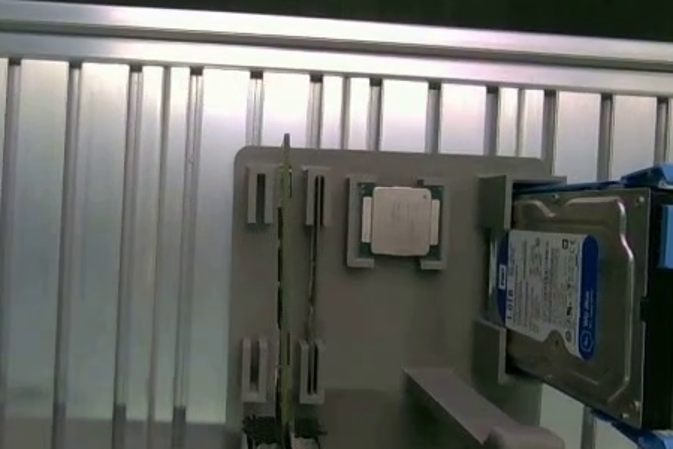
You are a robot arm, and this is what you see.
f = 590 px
The breadth of the square silver processor chip seen at (400, 208) is about 38 millimeters.
The square silver processor chip seen at (400, 208) has a depth from the camera of 373 millimeters.
